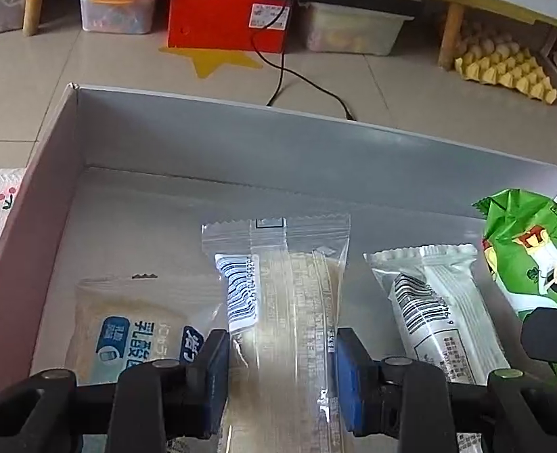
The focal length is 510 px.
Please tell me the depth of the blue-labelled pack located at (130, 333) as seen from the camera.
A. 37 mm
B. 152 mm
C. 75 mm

B. 152 mm

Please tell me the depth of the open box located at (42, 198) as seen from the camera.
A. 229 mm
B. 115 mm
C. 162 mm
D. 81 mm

C. 162 mm

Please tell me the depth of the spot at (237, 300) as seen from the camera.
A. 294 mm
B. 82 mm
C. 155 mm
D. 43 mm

C. 155 mm

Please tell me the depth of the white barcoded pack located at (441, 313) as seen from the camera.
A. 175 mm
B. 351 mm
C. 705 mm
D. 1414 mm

A. 175 mm

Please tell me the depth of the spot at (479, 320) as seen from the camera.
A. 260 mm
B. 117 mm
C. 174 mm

C. 174 mm

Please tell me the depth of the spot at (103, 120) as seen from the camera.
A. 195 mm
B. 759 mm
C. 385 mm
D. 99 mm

A. 195 mm

